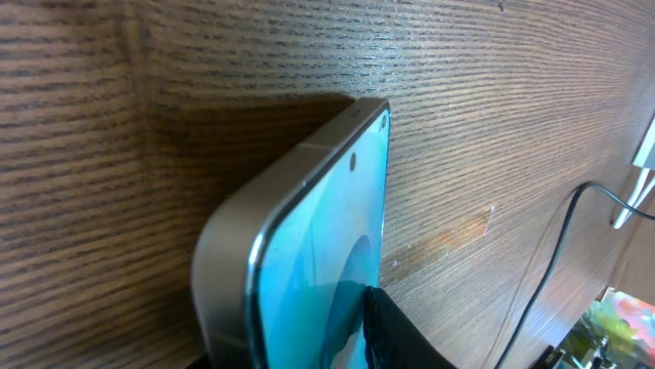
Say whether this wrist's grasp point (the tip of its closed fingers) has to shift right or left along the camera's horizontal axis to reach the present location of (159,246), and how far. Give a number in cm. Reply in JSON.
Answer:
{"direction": "left", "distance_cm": 3.5}

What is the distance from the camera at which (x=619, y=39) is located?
202 millimetres

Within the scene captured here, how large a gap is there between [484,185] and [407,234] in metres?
0.05

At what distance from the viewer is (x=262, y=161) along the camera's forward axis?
0.08 metres

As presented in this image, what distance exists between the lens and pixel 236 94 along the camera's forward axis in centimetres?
6.9

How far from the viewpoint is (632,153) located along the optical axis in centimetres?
36.5

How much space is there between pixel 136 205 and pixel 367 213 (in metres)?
0.05

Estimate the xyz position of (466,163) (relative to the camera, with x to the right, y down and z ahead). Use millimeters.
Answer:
(58, -9, 138)

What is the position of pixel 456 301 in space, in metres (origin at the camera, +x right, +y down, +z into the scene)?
(0.074, 0.067, 0.190)

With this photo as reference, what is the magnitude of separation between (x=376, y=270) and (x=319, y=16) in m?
0.07

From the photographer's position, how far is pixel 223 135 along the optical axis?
2.76 inches

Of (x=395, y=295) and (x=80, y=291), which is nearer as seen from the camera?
(x=80, y=291)

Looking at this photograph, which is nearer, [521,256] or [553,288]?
[521,256]

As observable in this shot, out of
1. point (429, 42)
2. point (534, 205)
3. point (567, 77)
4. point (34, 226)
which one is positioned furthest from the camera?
point (534, 205)

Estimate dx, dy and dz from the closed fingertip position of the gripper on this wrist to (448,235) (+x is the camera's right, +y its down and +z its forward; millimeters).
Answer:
(56, -11, 57)

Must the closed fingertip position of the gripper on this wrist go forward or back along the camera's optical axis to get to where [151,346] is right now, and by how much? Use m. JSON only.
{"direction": "back", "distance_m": 0.018}

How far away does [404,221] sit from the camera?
4.93 inches

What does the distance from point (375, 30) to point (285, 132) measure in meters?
0.04

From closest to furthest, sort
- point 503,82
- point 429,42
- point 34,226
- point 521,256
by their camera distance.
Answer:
point 34,226
point 429,42
point 503,82
point 521,256

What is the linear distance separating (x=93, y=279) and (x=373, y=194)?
64 millimetres

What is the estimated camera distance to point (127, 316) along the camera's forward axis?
0.07 metres

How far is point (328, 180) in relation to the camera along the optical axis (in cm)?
5.9

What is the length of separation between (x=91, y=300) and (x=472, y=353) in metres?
0.26

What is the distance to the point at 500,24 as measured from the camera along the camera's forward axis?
0.12 m

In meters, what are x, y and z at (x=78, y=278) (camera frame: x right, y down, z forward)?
(-0.048, 0.018, 0.063)

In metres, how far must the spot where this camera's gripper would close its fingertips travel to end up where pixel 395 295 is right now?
0.06

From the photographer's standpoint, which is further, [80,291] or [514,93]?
[514,93]
